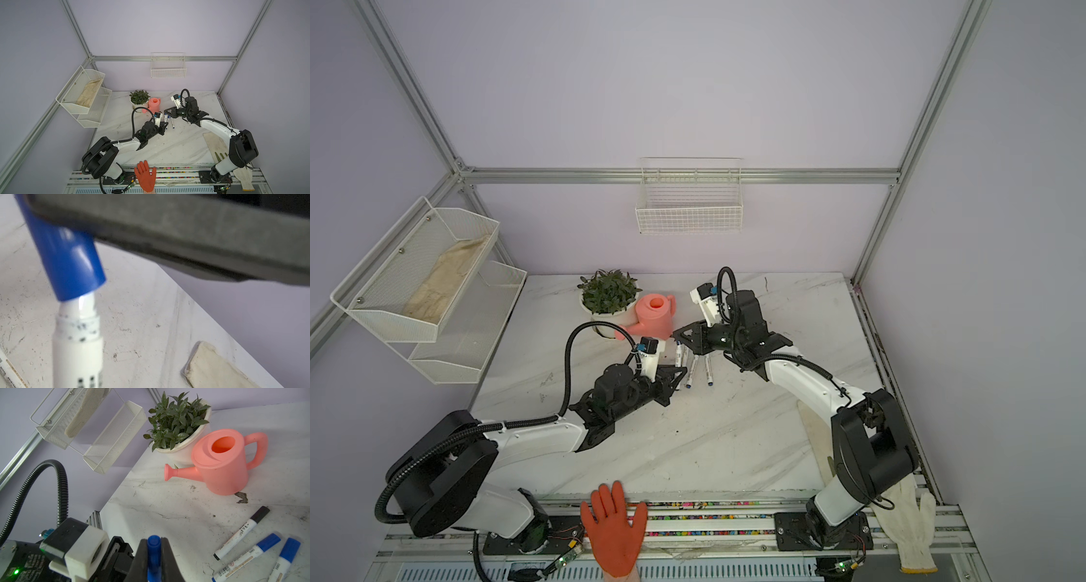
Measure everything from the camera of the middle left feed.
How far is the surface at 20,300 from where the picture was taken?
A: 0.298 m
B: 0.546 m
A: 0.298 m
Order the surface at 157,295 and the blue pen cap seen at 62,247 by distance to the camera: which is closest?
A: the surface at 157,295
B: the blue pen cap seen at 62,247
B: the blue pen cap seen at 62,247
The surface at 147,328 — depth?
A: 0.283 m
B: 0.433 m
B: 0.433 m
